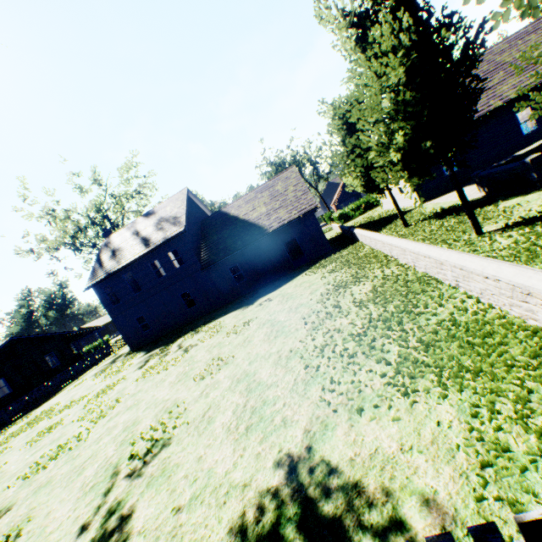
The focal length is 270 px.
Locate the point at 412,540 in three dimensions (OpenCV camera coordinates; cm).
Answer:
(123, 233, 234)

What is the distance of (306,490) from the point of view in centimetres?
328

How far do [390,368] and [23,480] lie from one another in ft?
37.6

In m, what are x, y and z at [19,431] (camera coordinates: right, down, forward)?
(-15.01, 9.60, 16.20)

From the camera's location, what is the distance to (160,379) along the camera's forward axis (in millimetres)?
11164

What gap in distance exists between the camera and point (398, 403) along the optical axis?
150 inches

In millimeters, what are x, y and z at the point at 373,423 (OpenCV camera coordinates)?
(1408, 2081, 3709)

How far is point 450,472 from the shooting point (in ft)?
8.80

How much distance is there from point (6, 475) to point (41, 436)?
260 centimetres

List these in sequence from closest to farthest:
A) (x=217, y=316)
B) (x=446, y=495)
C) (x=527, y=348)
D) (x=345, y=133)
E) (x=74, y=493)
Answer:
1. (x=446, y=495)
2. (x=527, y=348)
3. (x=74, y=493)
4. (x=345, y=133)
5. (x=217, y=316)

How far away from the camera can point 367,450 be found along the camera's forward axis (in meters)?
3.36

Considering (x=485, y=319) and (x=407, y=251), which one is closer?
(x=485, y=319)

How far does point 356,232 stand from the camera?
17125 mm

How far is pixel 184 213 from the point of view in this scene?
23.4 metres

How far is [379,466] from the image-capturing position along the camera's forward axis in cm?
311

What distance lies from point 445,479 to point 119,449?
24.7ft

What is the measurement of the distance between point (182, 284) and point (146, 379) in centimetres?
1150

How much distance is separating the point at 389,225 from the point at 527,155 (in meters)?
6.87

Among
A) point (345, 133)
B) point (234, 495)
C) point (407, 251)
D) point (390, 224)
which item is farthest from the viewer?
point (390, 224)

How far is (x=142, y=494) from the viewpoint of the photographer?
480 centimetres

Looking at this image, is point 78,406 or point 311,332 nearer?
point 311,332

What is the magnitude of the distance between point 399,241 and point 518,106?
6.01 meters

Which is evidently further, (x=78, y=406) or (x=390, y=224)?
(x=390, y=224)
